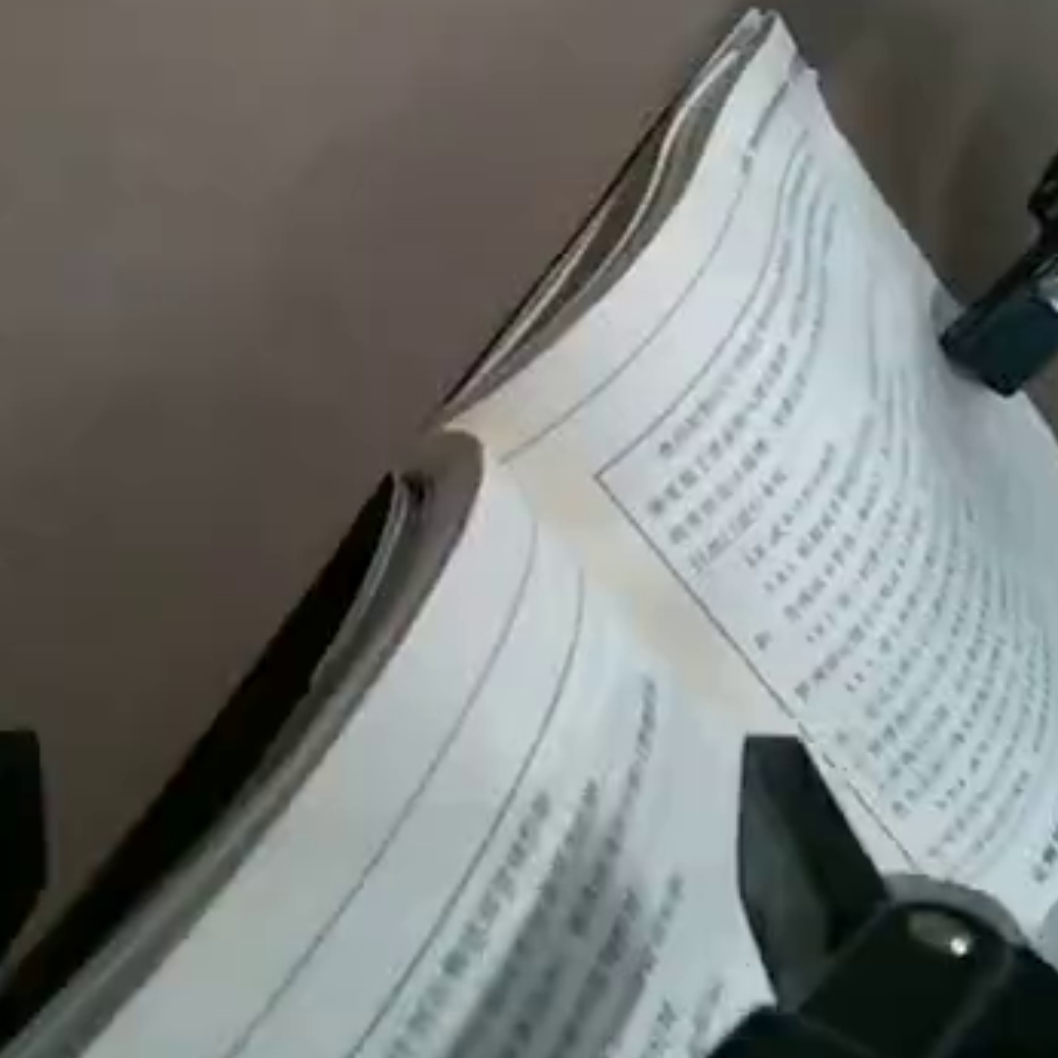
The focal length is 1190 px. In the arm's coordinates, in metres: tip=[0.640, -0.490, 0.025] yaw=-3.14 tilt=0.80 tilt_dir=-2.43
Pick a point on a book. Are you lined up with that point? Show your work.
Book: pixel (710, 512)
Where the gripper would land if lowered straight down: (398, 752)
Offset right in the picture ≈ 0.068 m
Offset up in the picture ≈ 0.043 m
Picture right, in the arm's axes = (cos(yaw), sin(yaw)) = (cos(-3.14), sin(-3.14)) = (-1.000, -0.002)
Picture up, in the arm's axes = (-sin(yaw), cos(yaw)) = (0.002, -1.000)
Move = offset right · picture right + offset up · picture up = 0.068 · (-1.000, -0.002) + 0.043 · (0.002, -1.000) = (-0.068, -0.043) m
Target = tip + move = (0.640, -0.490) + (-0.068, -0.043) = (0.572, -0.533) m
Distance to move = √((-0.068)² + (-0.043)²) = 0.080 m
Lined up (within 0.02 m)? 0.080 ≥ 0.02, so no
